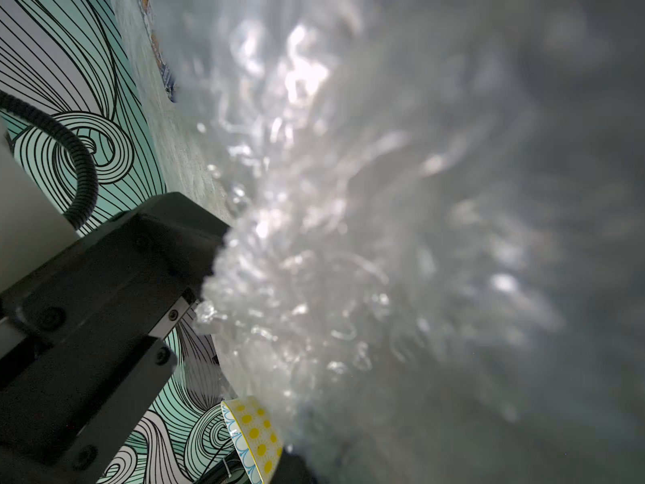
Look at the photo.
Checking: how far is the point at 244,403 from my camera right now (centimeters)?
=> About 32.3 centimeters from the camera.
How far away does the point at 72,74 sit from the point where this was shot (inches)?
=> I'd say 16.6 inches.
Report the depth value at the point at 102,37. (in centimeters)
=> Looks like 43.6 centimeters.
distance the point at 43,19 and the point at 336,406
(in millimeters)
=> They're about 631 millimeters apart.
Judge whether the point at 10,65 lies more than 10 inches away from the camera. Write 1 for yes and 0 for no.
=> 1
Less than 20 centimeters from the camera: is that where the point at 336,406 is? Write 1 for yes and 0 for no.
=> 1
